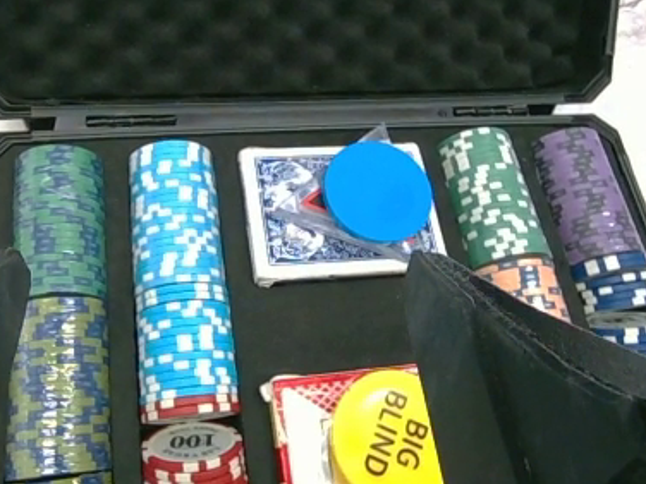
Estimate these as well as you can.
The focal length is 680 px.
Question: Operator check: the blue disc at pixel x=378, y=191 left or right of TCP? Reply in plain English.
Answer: Measured against the claw, the blue disc at pixel x=378, y=191 lies right.

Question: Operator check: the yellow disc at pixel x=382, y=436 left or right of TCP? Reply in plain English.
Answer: Measured against the claw, the yellow disc at pixel x=382, y=436 lies right.

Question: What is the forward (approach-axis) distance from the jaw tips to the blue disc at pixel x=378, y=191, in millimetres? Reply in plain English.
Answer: Looking down the gripper's axis, the fingertips are behind the blue disc at pixel x=378, y=191 by 110 mm.

